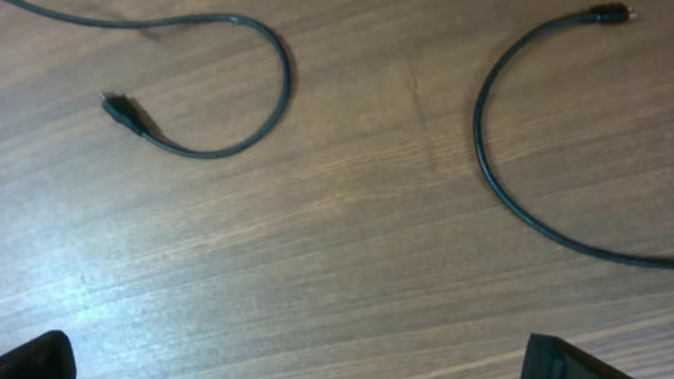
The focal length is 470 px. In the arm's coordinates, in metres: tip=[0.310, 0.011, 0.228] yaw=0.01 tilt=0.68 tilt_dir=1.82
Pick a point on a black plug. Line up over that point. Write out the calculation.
Black plug: at (120, 107)
Where the gripper would land: (371, 312)
Error right in the picture ≈ -0.197 m
Error up in the picture ≈ 0.160 m
Picture right, in the arm's axes = (cos(yaw), sin(yaw)) = (cos(0.01), sin(0.01)) = (1.000, 0.010)
Picture up, in the arm's axes = (-sin(yaw), cos(yaw)) = (-0.010, 1.000)
Move = error right · picture right + error up · picture up = -0.197 · (1.000, 0.010) + 0.160 · (-0.010, 1.000) = (-0.199, 0.158) m
New position = tip + move = (0.310, 0.011) + (-0.199, 0.158) = (0.111, 0.169) m
Length of the move = √((-0.199)² + 0.158²) = 0.254 m
Lined up already (within 0.02 m)? 0.254 ≥ 0.02, so no
